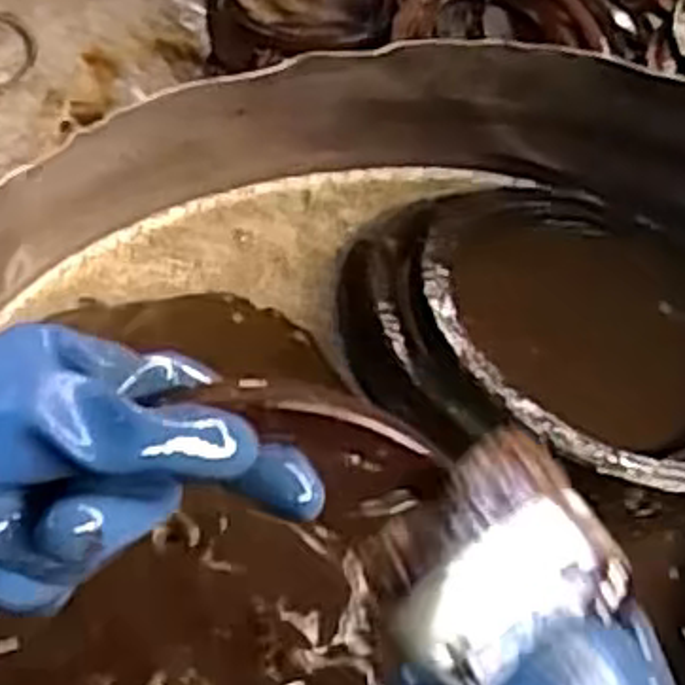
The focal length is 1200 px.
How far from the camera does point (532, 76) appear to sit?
0.562 meters

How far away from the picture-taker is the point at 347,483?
20.53 inches

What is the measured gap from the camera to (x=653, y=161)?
0.584 meters

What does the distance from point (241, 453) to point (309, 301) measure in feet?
0.717

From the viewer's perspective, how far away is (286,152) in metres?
0.578

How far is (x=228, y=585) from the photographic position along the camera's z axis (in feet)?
1.597

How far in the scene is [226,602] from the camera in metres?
0.484

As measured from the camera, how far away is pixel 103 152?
1.724 feet

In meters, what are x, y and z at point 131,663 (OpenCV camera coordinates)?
(-0.081, 0.123, 0.465)

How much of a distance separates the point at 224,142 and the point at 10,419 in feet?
0.846

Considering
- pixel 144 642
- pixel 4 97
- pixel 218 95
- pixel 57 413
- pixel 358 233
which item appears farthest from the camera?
pixel 4 97

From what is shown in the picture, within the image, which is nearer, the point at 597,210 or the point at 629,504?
the point at 629,504

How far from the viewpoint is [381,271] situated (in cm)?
55.3

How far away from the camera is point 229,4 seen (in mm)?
1035

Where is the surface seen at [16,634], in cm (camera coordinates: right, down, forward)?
(-12.6, 11.2, 46.1)

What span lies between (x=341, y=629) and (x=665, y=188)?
0.891ft

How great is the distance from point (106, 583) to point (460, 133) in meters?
0.279

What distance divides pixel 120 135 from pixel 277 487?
0.727 feet

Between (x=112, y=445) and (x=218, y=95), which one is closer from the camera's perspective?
(x=112, y=445)

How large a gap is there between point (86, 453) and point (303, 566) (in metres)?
0.179

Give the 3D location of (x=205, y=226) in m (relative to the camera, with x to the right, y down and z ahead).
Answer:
(-0.067, -0.057, 0.577)

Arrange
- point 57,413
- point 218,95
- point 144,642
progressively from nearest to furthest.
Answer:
point 57,413
point 144,642
point 218,95

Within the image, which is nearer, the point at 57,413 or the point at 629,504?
the point at 57,413
